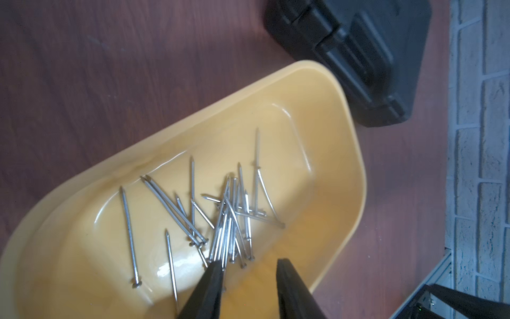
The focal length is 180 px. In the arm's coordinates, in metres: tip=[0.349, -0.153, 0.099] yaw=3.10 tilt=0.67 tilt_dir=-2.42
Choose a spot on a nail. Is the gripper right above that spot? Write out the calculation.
Nail: at (137, 281)
Spot straight below the gripper: (205, 220)
Offset right in the picture ≈ -0.055 m
Offset up in the picture ≈ -0.037 m
Picture right, in the arm's axes = (cos(yaw), sin(yaw)) = (cos(3.10), sin(3.10)) = (-0.999, 0.042)
Picture up, in the arm's axes = (-sin(yaw), cos(yaw)) = (-0.042, -0.999)
Move = offset right × picture right + offset up × picture up = -0.055 × (-0.999, 0.042) + (-0.037) × (-0.042, -0.999) = (0.056, 0.035) m
Target = tip + move = (0.349, -0.153) + (0.056, 0.035) = (0.405, -0.118) m
Length of the move = √(0.056² + 0.035²) = 0.066 m
Lined up (within 0.02 m)? 0.066 ≥ 0.02, so no
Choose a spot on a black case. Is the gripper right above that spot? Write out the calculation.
Black case: at (365, 38)
Spot straight below the gripper: (205, 220)
Offset right in the picture ≈ 0.158 m
Offset up in the picture ≈ 0.176 m
Picture right, in the arm's axes = (cos(yaw), sin(yaw)) = (cos(3.10), sin(3.10)) = (-0.999, 0.042)
Picture up, in the arm's axes = (-sin(yaw), cos(yaw)) = (-0.042, -0.999)
Move = offset right × picture right + offset up × picture up = 0.158 × (-0.999, 0.042) + 0.176 × (-0.042, -0.999) = (-0.165, -0.169) m
Target = tip + move = (0.349, -0.153) + (-0.165, -0.169) = (0.184, -0.322) m
Length of the move = √((-0.165)² + (-0.169)²) = 0.236 m
Lined up (within 0.02 m)? 0.236 ≥ 0.02, so no
